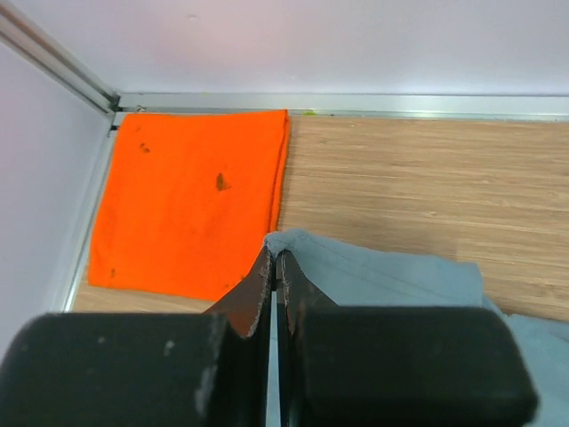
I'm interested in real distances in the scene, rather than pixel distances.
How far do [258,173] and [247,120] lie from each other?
0.066 metres

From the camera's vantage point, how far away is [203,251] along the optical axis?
36.8 cm

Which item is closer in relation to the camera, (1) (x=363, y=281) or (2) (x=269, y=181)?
(1) (x=363, y=281)

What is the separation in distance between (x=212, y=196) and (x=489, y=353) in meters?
0.364

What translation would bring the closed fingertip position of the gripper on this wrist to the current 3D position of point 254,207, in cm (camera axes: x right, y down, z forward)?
(-2.8, -2.6, 21.4)

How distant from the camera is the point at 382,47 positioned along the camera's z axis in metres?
0.329

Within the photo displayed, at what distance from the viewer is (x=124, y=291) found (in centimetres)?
39.9

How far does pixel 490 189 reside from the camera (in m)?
0.329

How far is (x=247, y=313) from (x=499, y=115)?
1.224 feet

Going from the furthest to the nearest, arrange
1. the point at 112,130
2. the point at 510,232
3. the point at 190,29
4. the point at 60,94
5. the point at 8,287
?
1. the point at 112,130
2. the point at 60,94
3. the point at 8,287
4. the point at 190,29
5. the point at 510,232

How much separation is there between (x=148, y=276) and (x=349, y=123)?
274 millimetres

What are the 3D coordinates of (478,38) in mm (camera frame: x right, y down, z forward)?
(168, -153, 299)

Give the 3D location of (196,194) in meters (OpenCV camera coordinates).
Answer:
(-0.098, -0.023, 0.386)

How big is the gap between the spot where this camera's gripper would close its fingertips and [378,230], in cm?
21.8

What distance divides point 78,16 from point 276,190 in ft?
0.906

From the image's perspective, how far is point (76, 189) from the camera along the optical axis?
481 mm

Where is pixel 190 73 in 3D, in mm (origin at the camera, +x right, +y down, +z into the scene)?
(-117, -175, 428)

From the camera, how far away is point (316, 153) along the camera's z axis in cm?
38.3

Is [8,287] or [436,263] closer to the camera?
[436,263]

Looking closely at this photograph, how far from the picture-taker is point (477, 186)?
1.090 feet

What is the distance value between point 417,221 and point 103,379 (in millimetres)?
340

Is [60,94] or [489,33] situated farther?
[60,94]

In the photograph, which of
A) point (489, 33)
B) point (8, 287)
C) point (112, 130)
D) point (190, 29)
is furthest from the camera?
point (112, 130)

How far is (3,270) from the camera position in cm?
40.2

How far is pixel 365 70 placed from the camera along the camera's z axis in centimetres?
36.6

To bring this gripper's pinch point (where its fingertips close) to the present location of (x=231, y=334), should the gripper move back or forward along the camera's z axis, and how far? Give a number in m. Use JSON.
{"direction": "back", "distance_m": 0.110}

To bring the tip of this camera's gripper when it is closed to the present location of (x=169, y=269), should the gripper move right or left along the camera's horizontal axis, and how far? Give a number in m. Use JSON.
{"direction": "left", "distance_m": 0.120}
